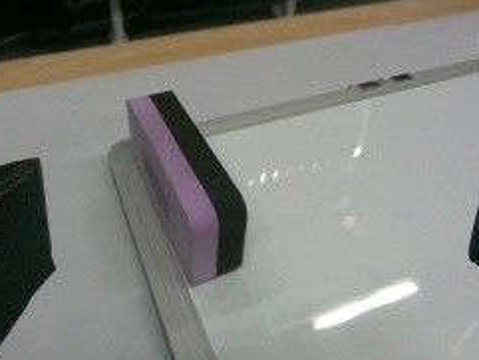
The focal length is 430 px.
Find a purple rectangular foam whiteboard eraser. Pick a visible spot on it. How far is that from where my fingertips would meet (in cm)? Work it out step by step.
Where the fingertips would meet: pixel (255, 188), depth: about 11.4 cm
Purple rectangular foam whiteboard eraser: pixel (199, 203), depth: about 19.2 cm
Forward = object depth - fingertip depth = 19.2 - 11.4 = 7.8 cm
Right of the fingertips: about -1.8 cm
Down from the fingertips: about 1.2 cm
Total distance = sqrt(forward^2 + right^2 + down^2) = sqrt(7.8^2 + (-1.8)^2 + 1.2^2) = 8.1 cm
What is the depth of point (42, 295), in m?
0.223
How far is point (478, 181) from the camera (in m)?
0.277
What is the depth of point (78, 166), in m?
0.297
